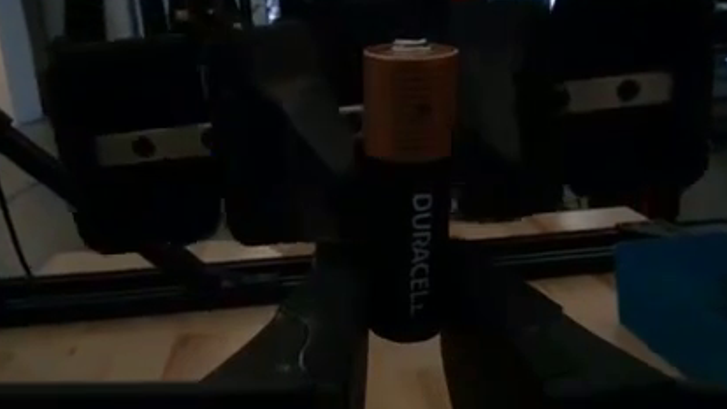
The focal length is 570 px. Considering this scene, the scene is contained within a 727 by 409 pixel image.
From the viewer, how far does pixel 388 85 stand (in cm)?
8.7

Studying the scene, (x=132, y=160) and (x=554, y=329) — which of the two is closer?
(x=554, y=329)

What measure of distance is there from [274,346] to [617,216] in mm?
742

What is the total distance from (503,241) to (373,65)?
578mm

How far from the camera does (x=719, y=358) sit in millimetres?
395

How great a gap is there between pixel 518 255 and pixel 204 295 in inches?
12.78

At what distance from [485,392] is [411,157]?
0.118 ft

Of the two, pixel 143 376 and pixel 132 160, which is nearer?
pixel 132 160

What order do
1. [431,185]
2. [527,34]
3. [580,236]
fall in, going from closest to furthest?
[431,185]
[527,34]
[580,236]

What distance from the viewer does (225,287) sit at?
560 mm

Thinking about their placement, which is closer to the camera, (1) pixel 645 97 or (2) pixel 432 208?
(2) pixel 432 208

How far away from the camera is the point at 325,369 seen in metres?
0.062

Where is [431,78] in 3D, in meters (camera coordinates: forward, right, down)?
(0.089, 0.011, -0.020)

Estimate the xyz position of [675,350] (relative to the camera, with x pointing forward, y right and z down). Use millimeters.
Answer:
(439, 232, 108)

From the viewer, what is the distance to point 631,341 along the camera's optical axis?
1.576 feet

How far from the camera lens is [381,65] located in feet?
0.285

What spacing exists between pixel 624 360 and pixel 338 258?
46 millimetres

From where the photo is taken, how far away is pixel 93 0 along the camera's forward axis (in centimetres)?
500.2

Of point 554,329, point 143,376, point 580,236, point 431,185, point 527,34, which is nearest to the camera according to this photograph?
point 554,329

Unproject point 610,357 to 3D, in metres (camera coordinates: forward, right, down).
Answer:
(0.065, 0.027, 0.017)

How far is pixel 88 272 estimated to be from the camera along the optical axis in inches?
23.67

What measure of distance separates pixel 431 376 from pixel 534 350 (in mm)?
400

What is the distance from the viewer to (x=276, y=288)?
56.4cm
